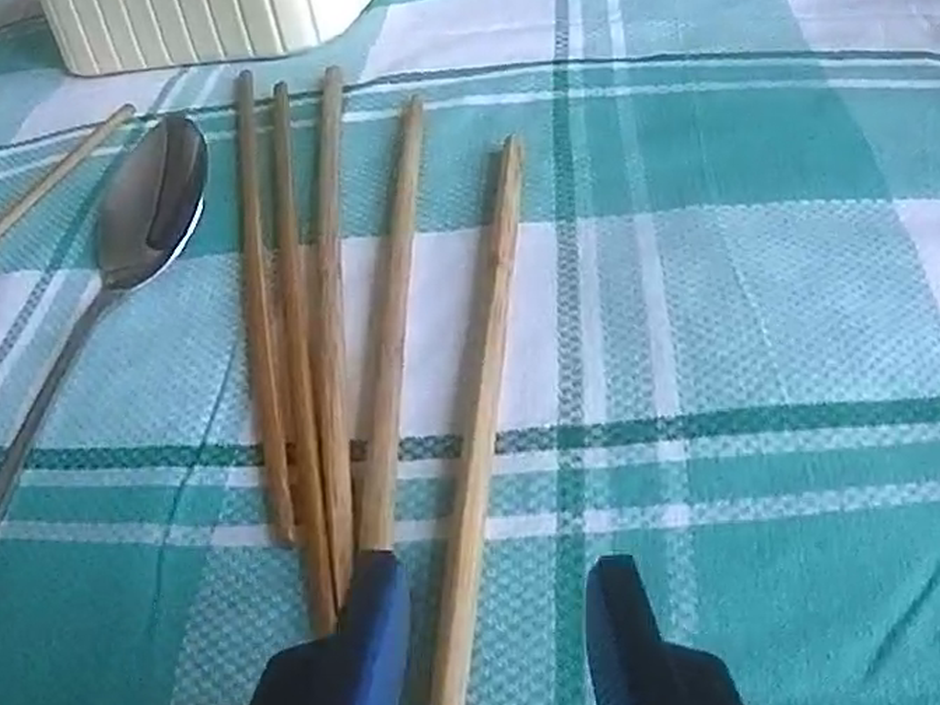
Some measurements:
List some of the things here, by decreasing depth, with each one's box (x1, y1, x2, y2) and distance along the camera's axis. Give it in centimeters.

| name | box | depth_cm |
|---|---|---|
| wooden chopstick | [235, 70, 295, 544] | 23.4 |
| wooden chopstick | [311, 67, 352, 617] | 21.5 |
| wooden chopstick | [273, 83, 339, 635] | 19.2 |
| wooden chopstick | [357, 95, 424, 550] | 18.4 |

